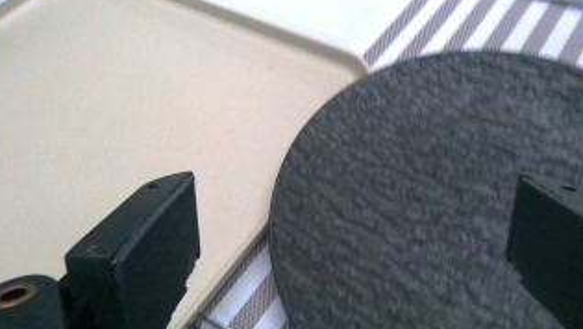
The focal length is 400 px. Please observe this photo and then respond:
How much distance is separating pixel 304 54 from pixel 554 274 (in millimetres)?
239

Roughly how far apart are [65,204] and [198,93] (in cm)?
11.2

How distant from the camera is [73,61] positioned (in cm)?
34.7

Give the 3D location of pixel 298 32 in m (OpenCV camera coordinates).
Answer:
(0.006, -0.103, 0.314)

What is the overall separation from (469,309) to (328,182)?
0.089m

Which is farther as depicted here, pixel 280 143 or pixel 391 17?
pixel 391 17

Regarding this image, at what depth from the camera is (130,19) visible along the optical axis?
14.26 inches

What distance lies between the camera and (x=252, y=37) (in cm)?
31.4

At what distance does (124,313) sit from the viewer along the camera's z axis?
68 mm

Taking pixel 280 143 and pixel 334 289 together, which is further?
pixel 280 143

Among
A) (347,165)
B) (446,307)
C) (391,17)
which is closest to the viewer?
(446,307)

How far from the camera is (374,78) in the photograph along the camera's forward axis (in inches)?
9.39

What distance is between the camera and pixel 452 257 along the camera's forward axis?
0.602 feet

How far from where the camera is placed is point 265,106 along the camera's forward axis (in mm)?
272

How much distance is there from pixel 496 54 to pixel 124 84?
262mm

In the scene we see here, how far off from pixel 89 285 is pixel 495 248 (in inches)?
6.83

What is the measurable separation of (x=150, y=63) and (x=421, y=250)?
24.9 centimetres

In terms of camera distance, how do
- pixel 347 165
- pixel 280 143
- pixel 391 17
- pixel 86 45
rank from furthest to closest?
pixel 86 45, pixel 391 17, pixel 280 143, pixel 347 165

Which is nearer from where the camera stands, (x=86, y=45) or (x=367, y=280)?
(x=367, y=280)

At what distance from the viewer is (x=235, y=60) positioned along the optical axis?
0.304 metres

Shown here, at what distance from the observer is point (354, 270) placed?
0.185 meters

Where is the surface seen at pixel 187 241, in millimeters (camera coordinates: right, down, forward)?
(-24, 18, 93)

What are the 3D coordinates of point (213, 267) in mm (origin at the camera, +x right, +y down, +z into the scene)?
(-41, 54, 214)
